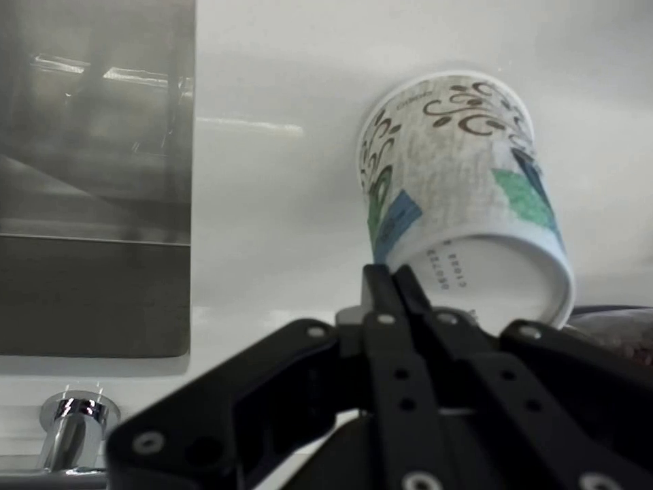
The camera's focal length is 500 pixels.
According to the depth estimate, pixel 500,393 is 4 inches from the camera.
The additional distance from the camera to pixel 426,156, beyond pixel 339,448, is 4 inches.
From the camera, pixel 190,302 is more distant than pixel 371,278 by 6 inches.
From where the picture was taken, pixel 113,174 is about 17 inches away.
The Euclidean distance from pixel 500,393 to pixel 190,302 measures 10 inches.
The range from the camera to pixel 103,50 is 15 inches.
